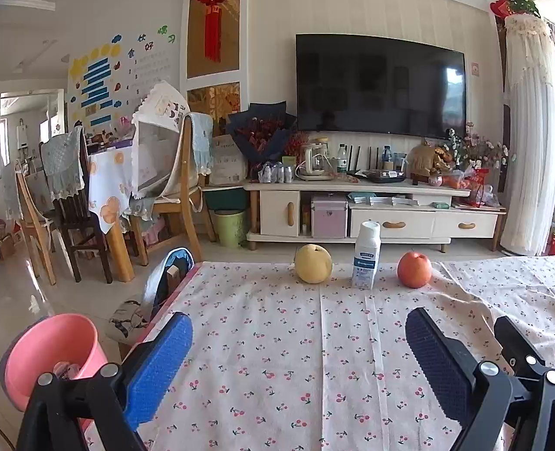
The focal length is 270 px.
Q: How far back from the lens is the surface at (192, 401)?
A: about 286 millimetres
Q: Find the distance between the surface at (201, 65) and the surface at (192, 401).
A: about 2020 millimetres
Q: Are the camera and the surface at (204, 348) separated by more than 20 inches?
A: no
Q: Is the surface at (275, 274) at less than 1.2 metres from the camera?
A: yes
